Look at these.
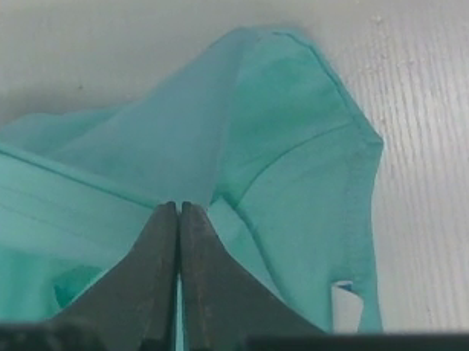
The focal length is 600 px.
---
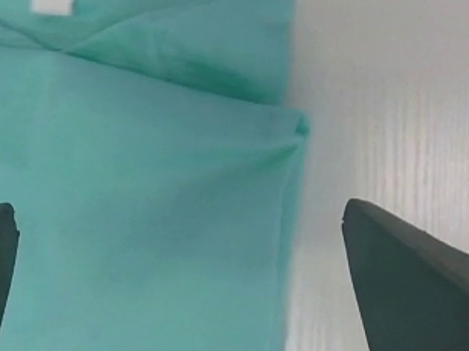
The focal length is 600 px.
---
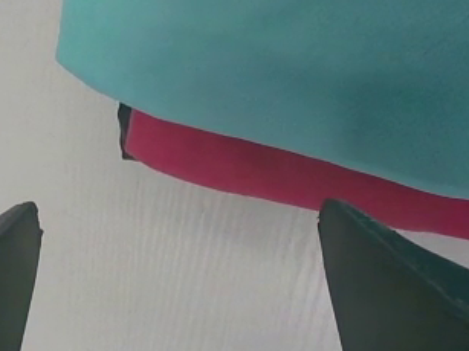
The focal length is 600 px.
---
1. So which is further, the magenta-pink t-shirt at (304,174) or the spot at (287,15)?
Farther: the magenta-pink t-shirt at (304,174)
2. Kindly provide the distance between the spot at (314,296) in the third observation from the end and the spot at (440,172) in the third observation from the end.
Close to 93 millimetres.
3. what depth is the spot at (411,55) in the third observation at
Roughly 152 millimetres from the viewpoint.
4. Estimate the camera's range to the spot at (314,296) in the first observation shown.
326 millimetres or so.
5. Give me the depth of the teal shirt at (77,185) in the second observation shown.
The teal shirt at (77,185) in the second observation shown sits about 319 millimetres away.
